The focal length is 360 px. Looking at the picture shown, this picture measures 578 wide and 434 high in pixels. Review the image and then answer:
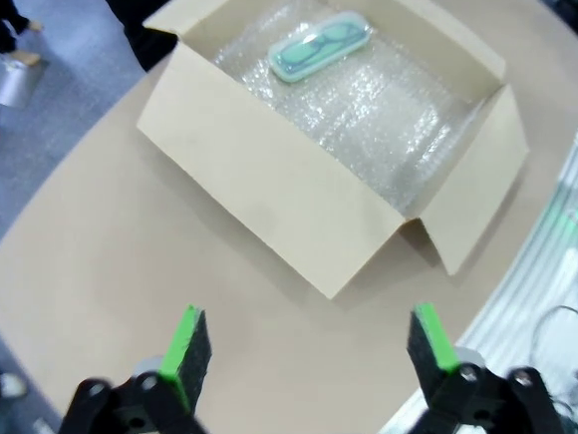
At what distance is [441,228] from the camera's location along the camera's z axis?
380mm

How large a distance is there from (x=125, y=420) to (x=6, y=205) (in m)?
1.80

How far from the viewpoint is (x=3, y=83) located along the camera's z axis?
1457mm

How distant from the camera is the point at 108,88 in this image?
57.60 inches

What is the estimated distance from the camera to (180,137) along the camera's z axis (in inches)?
16.89

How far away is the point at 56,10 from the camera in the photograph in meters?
1.57

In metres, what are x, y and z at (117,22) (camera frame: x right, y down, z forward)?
(-0.896, -1.006, 1.540)

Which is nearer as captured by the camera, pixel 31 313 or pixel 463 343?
pixel 31 313

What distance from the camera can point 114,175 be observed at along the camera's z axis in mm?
469

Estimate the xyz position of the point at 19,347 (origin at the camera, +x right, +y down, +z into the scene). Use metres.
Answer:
(-0.411, 0.199, 0.415)

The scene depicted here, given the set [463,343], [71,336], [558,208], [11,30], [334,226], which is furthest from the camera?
[11,30]

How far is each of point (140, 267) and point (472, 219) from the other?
16.96 inches

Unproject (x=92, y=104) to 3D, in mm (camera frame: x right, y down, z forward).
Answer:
(-911, -518, 1445)

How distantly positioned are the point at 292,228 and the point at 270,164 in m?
0.08

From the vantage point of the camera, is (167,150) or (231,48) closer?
(167,150)

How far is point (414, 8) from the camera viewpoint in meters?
0.43

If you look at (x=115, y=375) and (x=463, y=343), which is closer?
(x=115, y=375)

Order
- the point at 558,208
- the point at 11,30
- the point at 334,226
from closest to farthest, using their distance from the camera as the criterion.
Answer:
the point at 334,226 < the point at 558,208 < the point at 11,30

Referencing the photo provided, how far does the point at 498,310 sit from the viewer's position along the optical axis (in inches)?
23.09

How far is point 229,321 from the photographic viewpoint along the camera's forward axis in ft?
1.44

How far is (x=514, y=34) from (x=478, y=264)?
0.47m

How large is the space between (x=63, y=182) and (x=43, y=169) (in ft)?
4.00

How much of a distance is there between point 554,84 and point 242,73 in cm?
58.1
